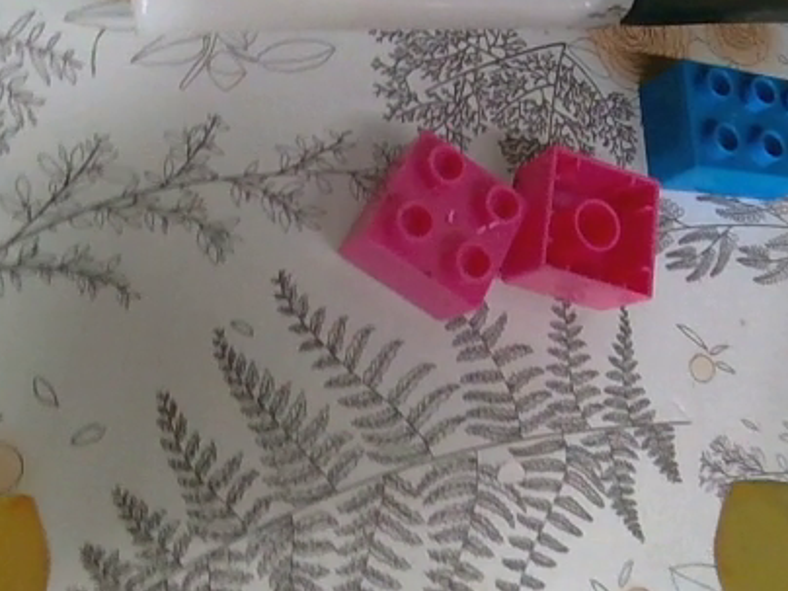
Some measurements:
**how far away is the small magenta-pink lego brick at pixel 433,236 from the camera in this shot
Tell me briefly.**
It's roughly 17.1 centimeters from the lens.

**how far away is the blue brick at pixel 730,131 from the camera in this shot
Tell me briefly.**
It's roughly 20.6 centimeters from the lens.

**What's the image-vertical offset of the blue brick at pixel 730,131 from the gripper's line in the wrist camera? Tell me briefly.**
1.1 centimeters up.

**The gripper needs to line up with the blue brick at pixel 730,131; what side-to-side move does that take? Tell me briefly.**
Around 9.7 centimeters right.

